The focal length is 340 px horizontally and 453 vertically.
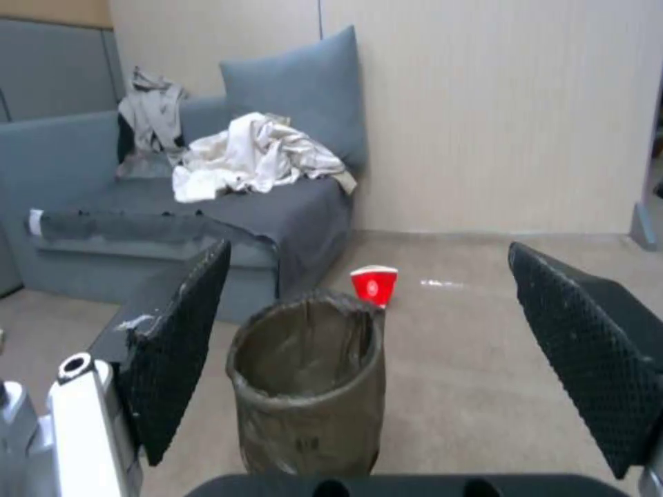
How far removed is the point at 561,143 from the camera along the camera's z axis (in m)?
1.351

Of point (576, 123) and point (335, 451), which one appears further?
point (576, 123)

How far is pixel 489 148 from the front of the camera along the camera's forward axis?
56.37 inches

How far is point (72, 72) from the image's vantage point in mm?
1735

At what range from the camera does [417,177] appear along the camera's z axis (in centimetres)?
155.2

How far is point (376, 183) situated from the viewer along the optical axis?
5.292 ft

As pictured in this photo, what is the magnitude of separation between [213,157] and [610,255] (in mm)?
1553

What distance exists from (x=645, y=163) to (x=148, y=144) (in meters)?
2.214

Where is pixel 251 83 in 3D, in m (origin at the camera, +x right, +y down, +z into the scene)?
(-0.350, -0.565, 1.499)

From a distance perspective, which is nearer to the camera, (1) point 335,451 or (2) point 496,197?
(1) point 335,451

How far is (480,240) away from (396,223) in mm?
376

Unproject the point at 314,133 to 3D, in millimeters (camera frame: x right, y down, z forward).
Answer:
(-70, -388, 1467)

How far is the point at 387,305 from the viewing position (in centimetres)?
113.4

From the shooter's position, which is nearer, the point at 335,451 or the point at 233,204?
the point at 335,451

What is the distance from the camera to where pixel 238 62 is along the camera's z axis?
150.8 centimetres

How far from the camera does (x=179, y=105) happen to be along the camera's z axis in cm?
170.6

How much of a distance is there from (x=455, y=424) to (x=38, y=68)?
2.089 meters

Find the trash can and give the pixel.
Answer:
[307,393]
